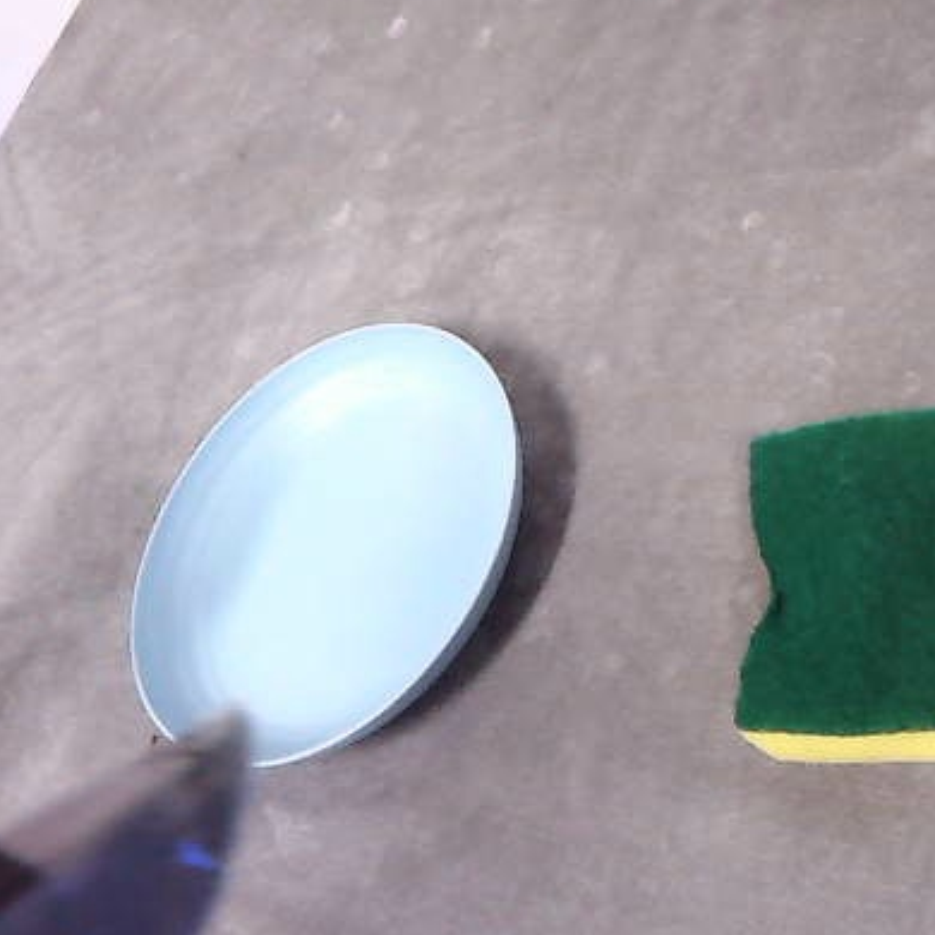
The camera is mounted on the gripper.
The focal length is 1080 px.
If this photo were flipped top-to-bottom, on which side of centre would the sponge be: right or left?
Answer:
Right.
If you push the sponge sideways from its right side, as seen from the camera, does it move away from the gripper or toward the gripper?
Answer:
Toward the gripper.
